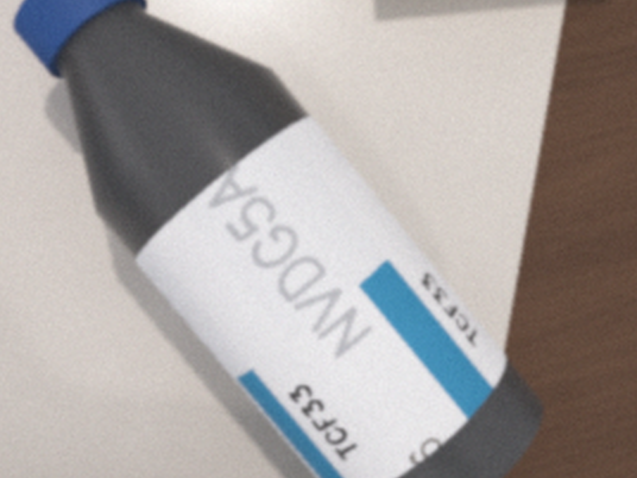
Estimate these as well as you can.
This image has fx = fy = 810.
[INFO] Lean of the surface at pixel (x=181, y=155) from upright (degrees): 82°
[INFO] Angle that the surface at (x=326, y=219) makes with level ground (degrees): 25°
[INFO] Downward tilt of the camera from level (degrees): 84°
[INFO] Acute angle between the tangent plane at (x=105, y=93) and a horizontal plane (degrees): 36°
